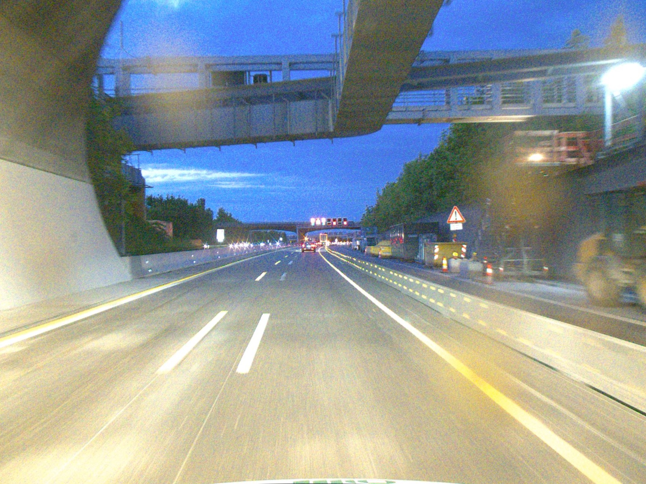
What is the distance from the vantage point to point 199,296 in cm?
1762

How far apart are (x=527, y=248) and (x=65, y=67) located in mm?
18297

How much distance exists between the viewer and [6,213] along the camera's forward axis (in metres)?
13.9

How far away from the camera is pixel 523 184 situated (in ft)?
97.0

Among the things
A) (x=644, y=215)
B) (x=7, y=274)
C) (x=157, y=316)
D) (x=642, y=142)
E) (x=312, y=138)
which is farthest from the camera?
(x=312, y=138)

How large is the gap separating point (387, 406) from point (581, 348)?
8.72 ft

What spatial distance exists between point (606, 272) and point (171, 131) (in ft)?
52.2

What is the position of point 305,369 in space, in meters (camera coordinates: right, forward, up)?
(-0.20, 7.83, -1.46)

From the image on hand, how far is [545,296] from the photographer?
59.2 feet

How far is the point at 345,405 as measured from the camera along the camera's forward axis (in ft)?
20.2

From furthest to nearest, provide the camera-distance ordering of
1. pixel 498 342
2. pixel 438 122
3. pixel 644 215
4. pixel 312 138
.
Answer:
pixel 438 122 → pixel 312 138 → pixel 644 215 → pixel 498 342

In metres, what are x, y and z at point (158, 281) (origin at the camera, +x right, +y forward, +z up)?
(-5.85, 23.10, -1.33)

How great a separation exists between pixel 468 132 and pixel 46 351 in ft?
130

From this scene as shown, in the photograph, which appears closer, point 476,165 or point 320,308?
point 320,308

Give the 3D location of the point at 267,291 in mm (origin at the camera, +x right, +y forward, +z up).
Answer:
(-1643, 19447, -1403)

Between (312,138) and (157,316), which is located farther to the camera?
(312,138)

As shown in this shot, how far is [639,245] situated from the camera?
49.2 feet

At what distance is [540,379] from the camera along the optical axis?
7.25 meters

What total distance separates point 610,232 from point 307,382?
11.4 m

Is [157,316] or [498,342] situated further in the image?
[157,316]

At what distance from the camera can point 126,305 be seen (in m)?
15.0

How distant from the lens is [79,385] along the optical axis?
6836mm

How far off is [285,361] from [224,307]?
668 cm
